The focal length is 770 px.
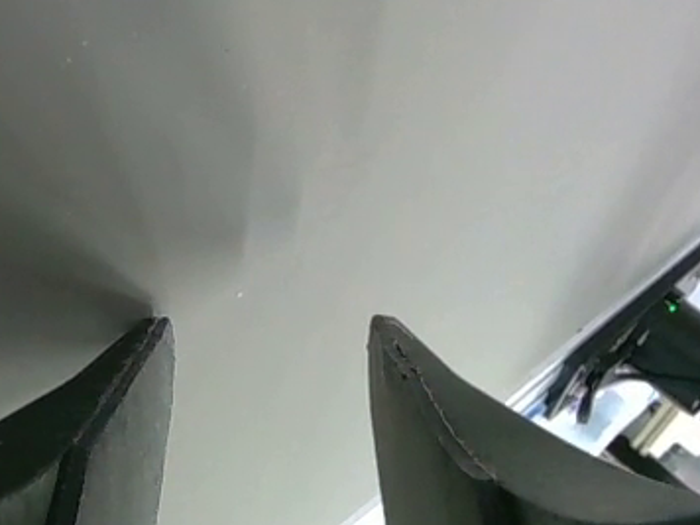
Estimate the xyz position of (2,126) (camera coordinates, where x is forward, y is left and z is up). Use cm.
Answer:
(9.5, 4.5, 1.8)

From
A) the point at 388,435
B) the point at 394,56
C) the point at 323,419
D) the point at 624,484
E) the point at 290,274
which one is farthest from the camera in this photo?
the point at 323,419

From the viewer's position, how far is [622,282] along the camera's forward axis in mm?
481

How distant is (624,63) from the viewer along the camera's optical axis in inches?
9.62

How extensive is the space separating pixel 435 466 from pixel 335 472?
0.222m

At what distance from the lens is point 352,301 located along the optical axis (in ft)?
0.694

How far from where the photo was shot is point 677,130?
0.341 meters

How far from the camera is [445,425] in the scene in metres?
0.094

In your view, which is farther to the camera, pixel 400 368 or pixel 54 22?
pixel 400 368

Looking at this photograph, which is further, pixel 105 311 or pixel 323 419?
pixel 323 419

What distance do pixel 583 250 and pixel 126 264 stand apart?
10.64 inches

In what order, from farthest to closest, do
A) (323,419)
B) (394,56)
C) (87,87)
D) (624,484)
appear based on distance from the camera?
(323,419), (394,56), (87,87), (624,484)

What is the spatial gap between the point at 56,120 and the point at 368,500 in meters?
0.307

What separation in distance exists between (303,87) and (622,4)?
0.119 meters

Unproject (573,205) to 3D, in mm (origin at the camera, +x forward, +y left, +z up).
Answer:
(303, -84, 22)

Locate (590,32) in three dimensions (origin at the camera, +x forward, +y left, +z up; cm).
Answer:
(21.1, -6.4, 6.1)

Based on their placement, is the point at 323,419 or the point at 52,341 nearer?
the point at 52,341

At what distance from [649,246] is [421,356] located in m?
0.386

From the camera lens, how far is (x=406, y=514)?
0.112m

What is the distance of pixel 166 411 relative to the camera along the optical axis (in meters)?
0.138

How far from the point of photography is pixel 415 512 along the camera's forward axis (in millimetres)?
103

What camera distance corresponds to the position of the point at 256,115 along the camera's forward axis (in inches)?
5.18

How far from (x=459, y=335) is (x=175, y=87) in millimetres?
209
